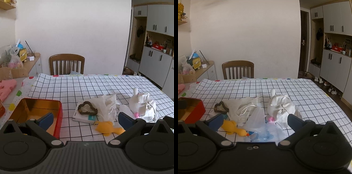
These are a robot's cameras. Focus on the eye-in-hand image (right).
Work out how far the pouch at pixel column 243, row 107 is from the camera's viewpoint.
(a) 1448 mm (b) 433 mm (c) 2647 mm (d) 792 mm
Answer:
b
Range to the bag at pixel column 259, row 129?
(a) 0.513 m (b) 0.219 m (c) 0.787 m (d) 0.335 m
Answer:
d
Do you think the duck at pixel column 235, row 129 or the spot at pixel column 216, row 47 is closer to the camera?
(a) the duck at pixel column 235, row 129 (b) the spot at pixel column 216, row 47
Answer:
a
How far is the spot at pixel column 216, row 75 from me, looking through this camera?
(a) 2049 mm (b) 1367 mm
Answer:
b
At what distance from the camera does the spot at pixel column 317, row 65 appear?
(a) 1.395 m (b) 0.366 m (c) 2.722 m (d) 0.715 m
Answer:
c
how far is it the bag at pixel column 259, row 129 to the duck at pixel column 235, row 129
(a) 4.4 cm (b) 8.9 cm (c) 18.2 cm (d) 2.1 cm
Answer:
b
